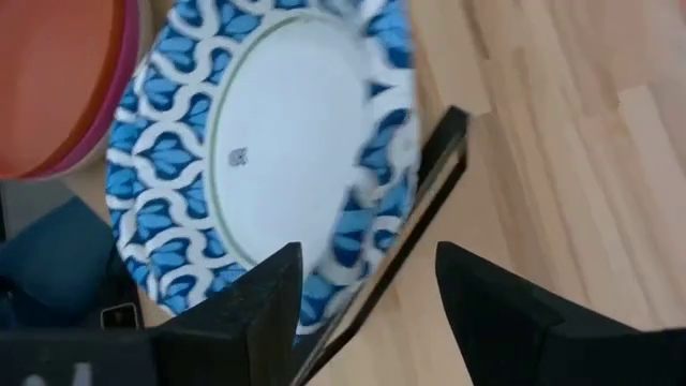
depth of point [515, 190]
Report lengths in centimetres. Leave out the unit.
31.8
Work out how far point [198, 21] is from the camera's viewpoint. Report lengths in centimetres. Leave out the unit.
19.7
Where along the depth axis is point [476, 133], counting from the camera? Report lengths in centimetres. Leave out the unit.
33.2
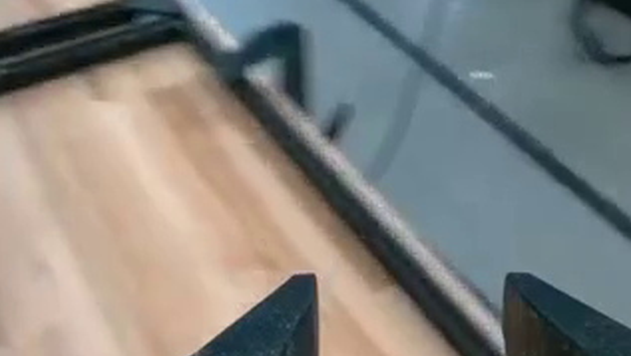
depth of point [596, 339]
Report lengths in centimetres. Leave out the unit.
7.8
Work out how far point [180, 189] is from the camera's viewpoint. Report lengths in centimetres. Leave out the unit.
52.5
Where along the depth axis is point [556, 14], counting from the camera? Report lengths in centimetres. Leave out the unit.
234.5
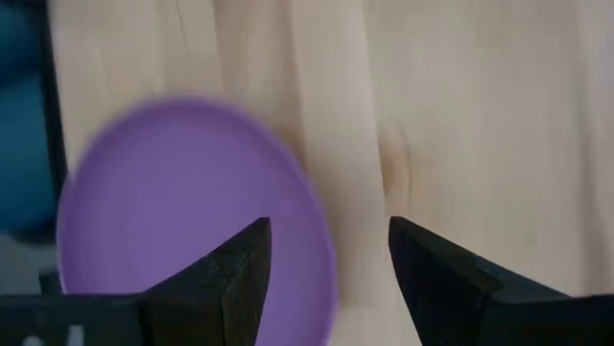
depth of point [404, 242]
Report lengths in centimetres. Leave out the unit.
9.4
Work out how far point [23, 194] is from the camera's viewpoint. Report lengths in centimetres. Leave out the unit.
25.3
Where along the depth axis is point [353, 160], counting from the camera? Report lengths in centimetres. Leave out the unit.
17.4
